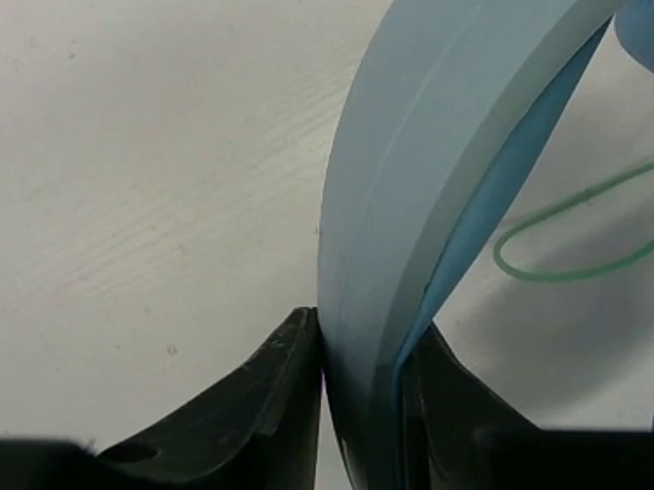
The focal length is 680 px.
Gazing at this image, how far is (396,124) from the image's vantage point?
0.11 meters

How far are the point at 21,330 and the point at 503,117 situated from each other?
0.28 m

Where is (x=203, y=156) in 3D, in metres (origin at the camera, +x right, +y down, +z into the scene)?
(-0.056, -0.041, 0.318)

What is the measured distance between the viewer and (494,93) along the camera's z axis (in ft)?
0.31

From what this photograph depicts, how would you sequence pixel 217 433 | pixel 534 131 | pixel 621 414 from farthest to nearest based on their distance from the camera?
pixel 621 414 > pixel 534 131 > pixel 217 433

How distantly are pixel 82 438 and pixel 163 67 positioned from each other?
0.17 metres

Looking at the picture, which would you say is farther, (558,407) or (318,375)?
(558,407)

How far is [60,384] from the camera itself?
318 mm

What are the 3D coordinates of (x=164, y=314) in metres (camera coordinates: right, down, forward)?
(-0.073, 0.032, 0.318)

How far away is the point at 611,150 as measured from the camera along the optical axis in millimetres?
314

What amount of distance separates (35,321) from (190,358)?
71 mm

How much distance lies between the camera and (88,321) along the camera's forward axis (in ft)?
1.04

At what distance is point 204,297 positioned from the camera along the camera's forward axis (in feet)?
1.04

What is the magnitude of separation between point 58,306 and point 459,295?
0.18m

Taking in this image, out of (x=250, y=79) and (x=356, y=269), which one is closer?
(x=356, y=269)

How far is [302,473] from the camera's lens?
0.331 ft

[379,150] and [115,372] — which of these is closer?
[379,150]

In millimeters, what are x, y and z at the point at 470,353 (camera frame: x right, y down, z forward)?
(67, 51, 314)

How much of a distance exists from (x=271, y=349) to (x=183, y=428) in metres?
0.03

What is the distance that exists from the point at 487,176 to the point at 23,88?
281mm

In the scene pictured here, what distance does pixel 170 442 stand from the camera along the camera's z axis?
0.08 metres

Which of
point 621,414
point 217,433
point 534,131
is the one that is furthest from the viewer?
point 621,414

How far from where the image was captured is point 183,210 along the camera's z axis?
31.8cm
